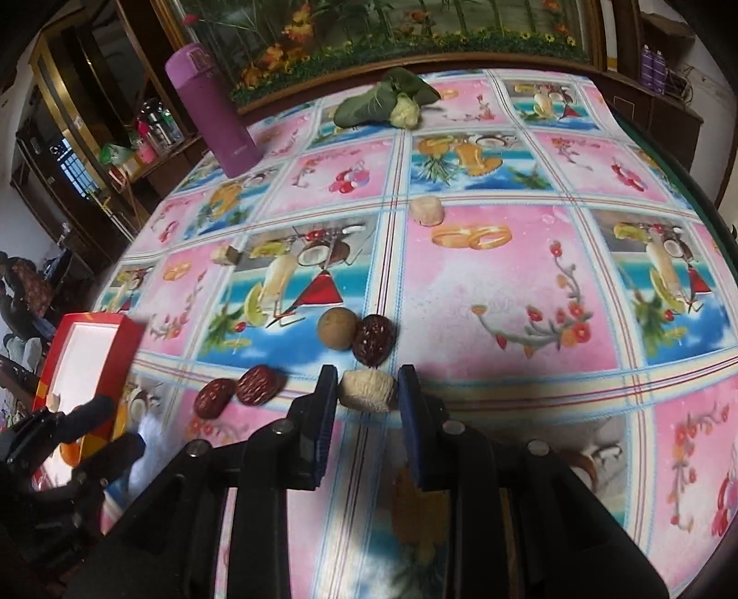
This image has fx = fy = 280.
Assuming the round tan fruit @ [336, 328] and the upright purple flask were identical in real size, which would cover more pixels, the round tan fruit @ [336, 328] or the upright purple flask? the round tan fruit
If I poke the upright purple flask on its right side, will it slide toward the centre of the photo? no
A robot must reject the incorrect claim about distance to the camera. Which does it reject: the upright purple flask is nearer or the round tan fruit @ [336, 328] is nearer? the upright purple flask is nearer
Would pushing the upright purple flask toward the round tan fruit @ [336, 328] send it rightward in this image? yes
Measuring in pixels up from the bottom edge of the photo, is the wrinkled dark red date at a greater height than the upright purple flask? no
